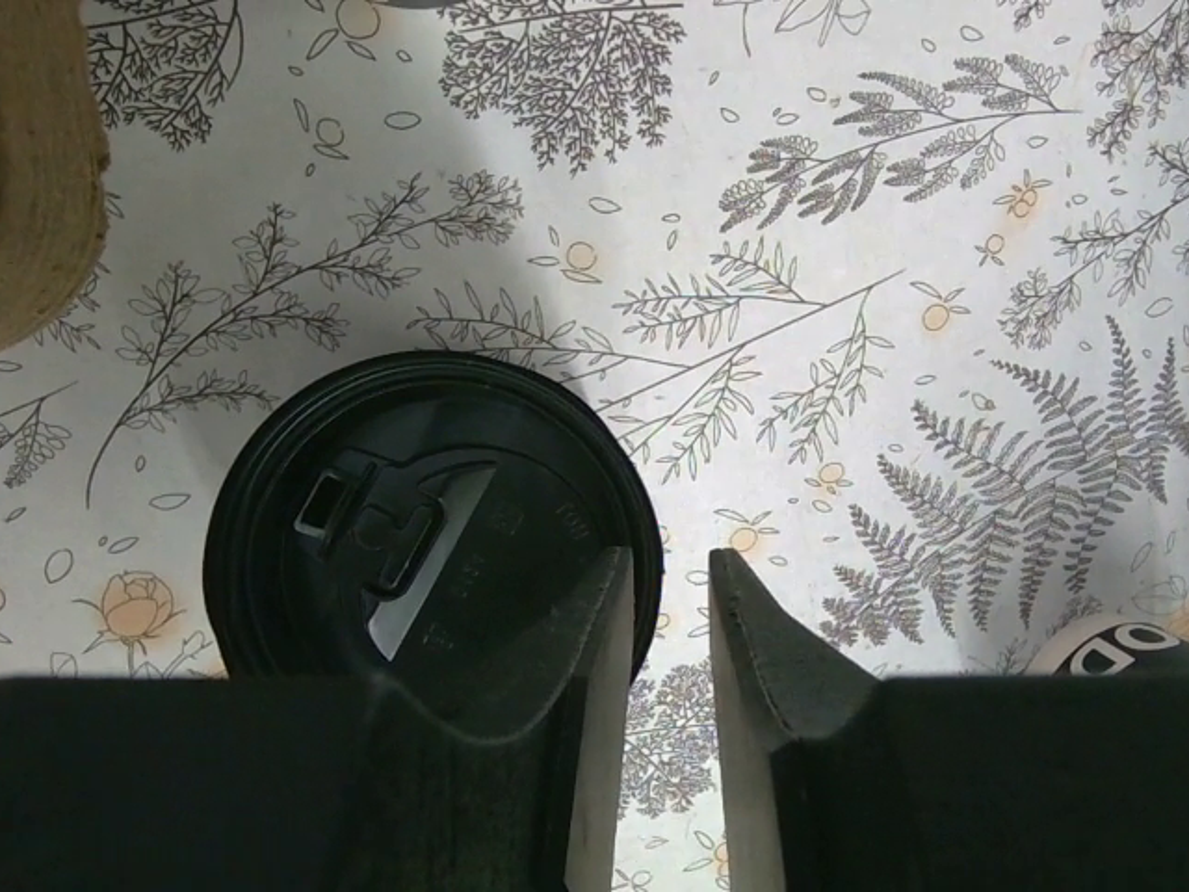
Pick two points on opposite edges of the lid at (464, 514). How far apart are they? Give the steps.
Real size ≈ 9.6 cm
Edge pixels: (214, 514), (653, 514)
Size in the image = 653 − 214 = 439 px
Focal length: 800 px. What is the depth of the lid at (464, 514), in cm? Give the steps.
Distance = focal length × real size / size in the image = 800 × 9.6 / 439 = 17.5 cm
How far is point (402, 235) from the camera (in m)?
0.194
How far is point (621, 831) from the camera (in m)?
0.267
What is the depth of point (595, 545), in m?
0.188
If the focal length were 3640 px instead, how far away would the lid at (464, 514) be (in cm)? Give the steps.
Distance = focal length × real size / size in the image = 3640 × 9.6 / 439 = 79.6 cm
